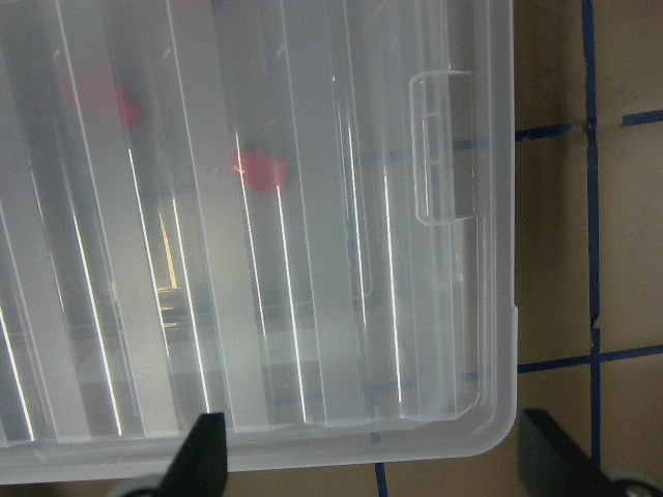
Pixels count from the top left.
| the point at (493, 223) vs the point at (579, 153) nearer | the point at (493, 223) |
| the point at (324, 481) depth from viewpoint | 53 cm |
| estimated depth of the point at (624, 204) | 46 cm |
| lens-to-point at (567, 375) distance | 50 cm |
